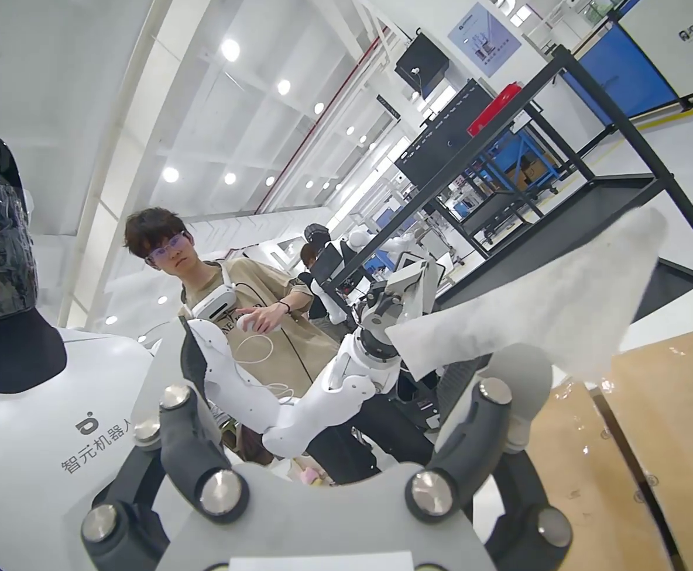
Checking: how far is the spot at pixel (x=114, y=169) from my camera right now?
~3.057 metres
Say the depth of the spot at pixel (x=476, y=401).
~0.078 metres
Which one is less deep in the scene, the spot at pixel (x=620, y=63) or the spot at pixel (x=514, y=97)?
the spot at pixel (x=514, y=97)
